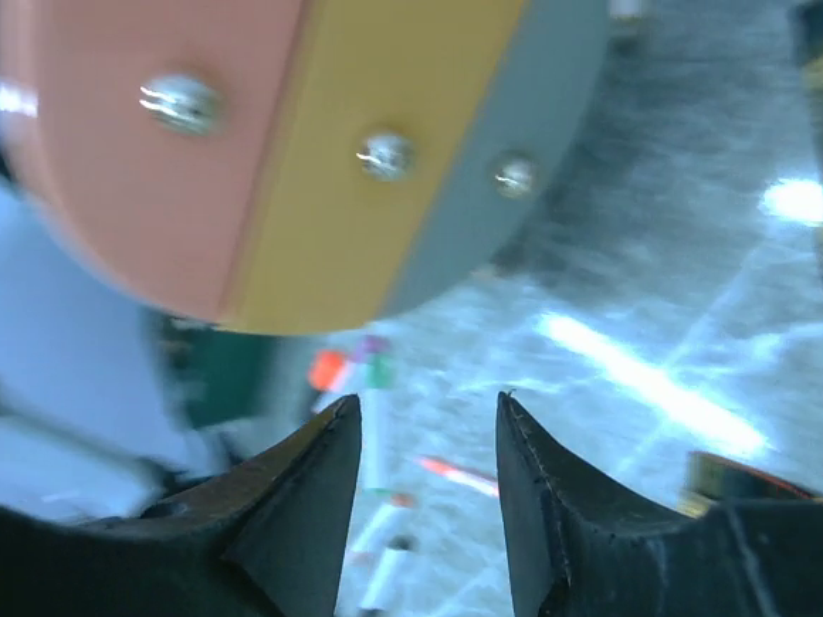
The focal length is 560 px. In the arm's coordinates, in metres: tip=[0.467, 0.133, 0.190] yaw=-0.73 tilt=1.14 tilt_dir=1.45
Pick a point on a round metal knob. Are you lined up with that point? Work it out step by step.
Round metal knob: pixel (182, 102)
Going straight down, the gripper lands at: (729, 369)
Offset right in the image ≈ -0.077 m
Offset up in the image ≈ 0.094 m
Image right, in the arm's axes = (cos(yaw), sin(yaw)) = (cos(-0.73), sin(-0.73)) = (0.745, -0.667)
Image up, in the arm's axes = (-sin(yaw), cos(yaw)) = (0.667, 0.745)
Move = offset right × image right + offset up × image up = -0.077 × (0.745, -0.667) + 0.094 × (0.667, 0.745) = (0.005, 0.121) m
Goal = tip + move = (0.467, 0.133) + (0.005, 0.121) = (0.472, 0.254) m
Distance to move = √(0.005² + 0.121²) = 0.121 m
Lined up (within 0.02 m)? 0.121 ≥ 0.02, so no
